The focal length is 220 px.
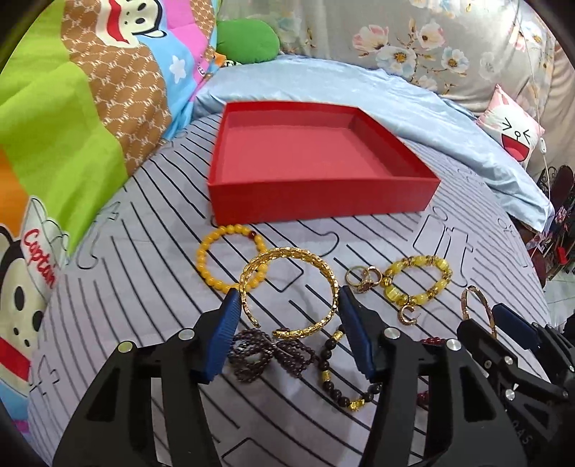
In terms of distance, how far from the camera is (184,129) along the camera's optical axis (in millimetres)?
351

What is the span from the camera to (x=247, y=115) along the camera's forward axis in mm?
335

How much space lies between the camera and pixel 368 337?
0.243ft

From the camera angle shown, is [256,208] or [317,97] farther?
[317,97]

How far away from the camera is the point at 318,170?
274 millimetres

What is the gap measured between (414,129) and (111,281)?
561 millimetres

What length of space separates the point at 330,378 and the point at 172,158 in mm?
321

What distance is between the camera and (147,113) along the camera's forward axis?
25.3 cm

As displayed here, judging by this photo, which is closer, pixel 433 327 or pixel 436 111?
pixel 433 327

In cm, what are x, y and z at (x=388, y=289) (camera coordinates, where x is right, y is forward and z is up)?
(8.5, 16.7, -4.6)

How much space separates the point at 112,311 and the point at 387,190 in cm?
27.6

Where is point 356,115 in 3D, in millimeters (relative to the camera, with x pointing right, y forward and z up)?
(130, 356, 221)

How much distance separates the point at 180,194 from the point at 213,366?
206mm

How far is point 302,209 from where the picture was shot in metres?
0.201

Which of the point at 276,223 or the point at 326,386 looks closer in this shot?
the point at 326,386

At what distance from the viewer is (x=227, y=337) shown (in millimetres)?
89

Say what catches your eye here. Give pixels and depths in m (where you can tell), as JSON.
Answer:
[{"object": "textured gold bangle", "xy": [288, 250]}, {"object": "dark purple bead strand", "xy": [252, 359]}, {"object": "yellow glassy bracelet", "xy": [417, 262]}, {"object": "empty red box", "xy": [323, 201], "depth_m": 0.198}, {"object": "yellow bead bracelet", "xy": [201, 259]}, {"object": "black-and-gold bead bracelet", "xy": [331, 374]}]

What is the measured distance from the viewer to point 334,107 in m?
0.347
